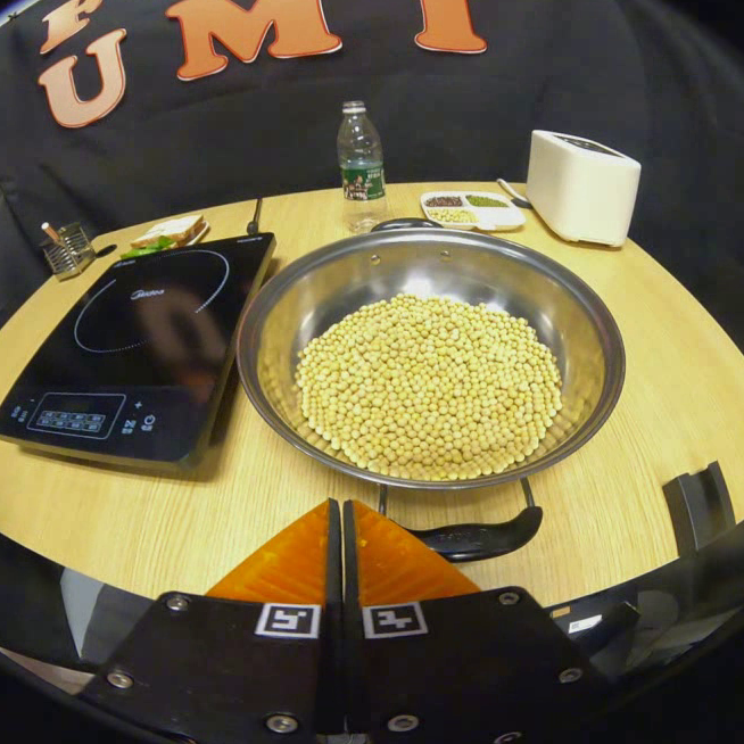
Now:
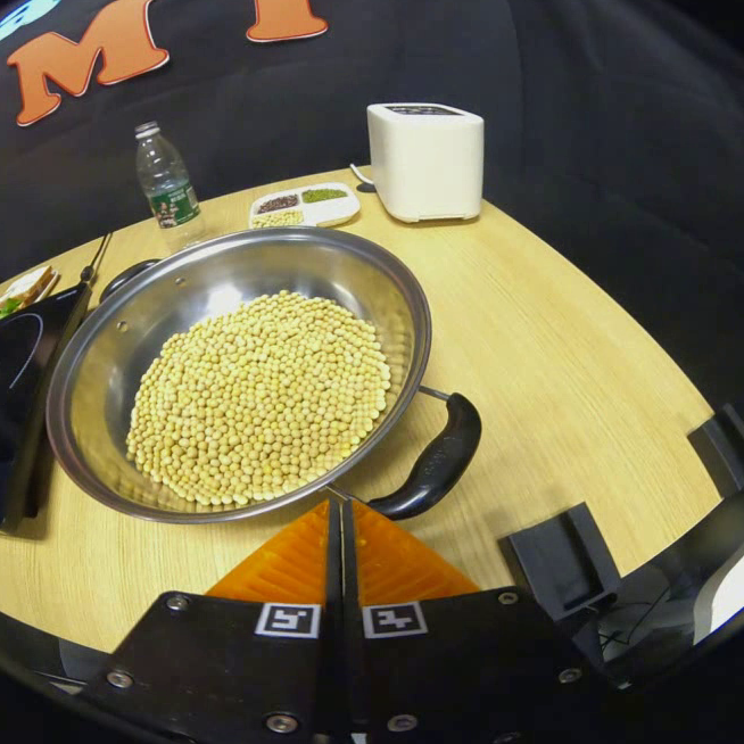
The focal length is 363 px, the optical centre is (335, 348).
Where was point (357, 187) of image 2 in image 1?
[512, 200]
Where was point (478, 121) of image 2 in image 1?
[636, 165]
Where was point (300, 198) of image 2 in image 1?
[465, 200]
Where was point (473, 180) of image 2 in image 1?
[626, 215]
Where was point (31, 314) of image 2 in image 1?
[203, 251]
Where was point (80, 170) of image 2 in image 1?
[236, 133]
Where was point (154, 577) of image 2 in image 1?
hidden
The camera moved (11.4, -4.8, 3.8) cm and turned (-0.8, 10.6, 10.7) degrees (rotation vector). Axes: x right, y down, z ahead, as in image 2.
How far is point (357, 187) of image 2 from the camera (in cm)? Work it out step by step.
In image 1: (512, 200)
Lens distortion: too large to triangulate
Estimated depth: about 53.5 cm
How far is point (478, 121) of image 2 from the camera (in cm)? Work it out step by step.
In image 1: (636, 165)
Lens distortion: too large to triangulate
Estimated depth: about 30.6 cm
